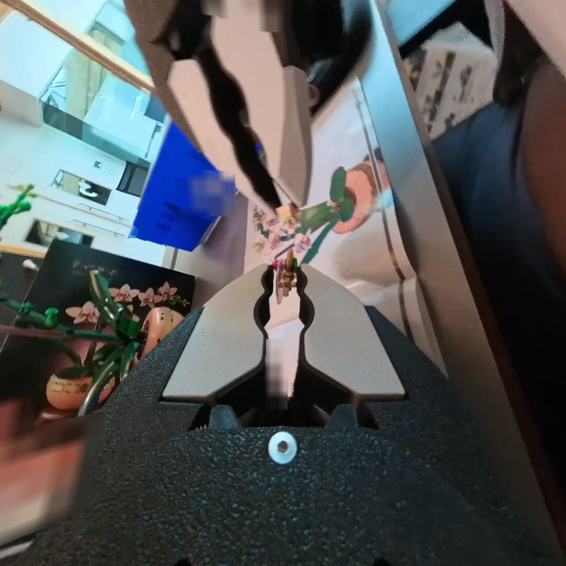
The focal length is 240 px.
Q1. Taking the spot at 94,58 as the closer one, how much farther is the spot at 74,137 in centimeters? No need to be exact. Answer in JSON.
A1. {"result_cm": 105}

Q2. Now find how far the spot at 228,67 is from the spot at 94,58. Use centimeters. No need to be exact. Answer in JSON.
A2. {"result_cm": 494}

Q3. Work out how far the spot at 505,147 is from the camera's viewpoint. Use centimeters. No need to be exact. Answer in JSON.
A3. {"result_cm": 13}

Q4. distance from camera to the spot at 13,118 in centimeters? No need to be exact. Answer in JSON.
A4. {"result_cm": 385}

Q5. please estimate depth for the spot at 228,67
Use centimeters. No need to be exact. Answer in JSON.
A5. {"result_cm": 10}

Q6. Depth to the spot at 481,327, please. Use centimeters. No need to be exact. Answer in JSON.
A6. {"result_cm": 9}

